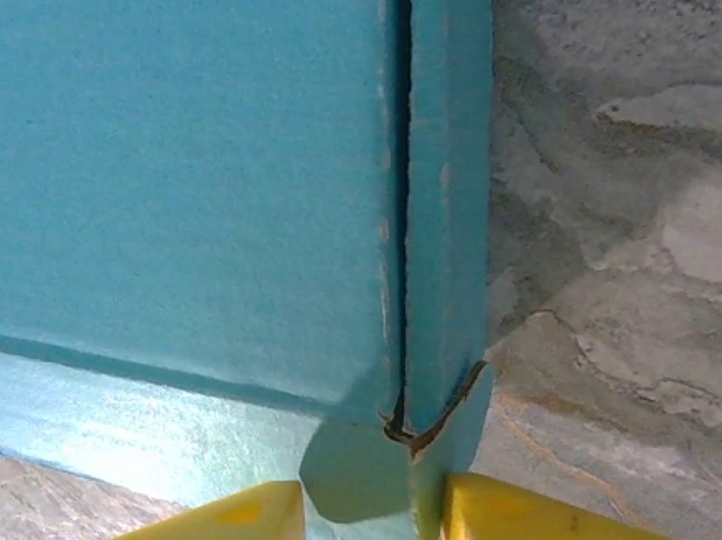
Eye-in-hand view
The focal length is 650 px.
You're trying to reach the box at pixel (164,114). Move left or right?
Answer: Left
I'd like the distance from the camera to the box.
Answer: 90 millimetres
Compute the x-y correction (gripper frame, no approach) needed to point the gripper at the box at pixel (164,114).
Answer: 29 millimetres to the left; 52 millimetres up
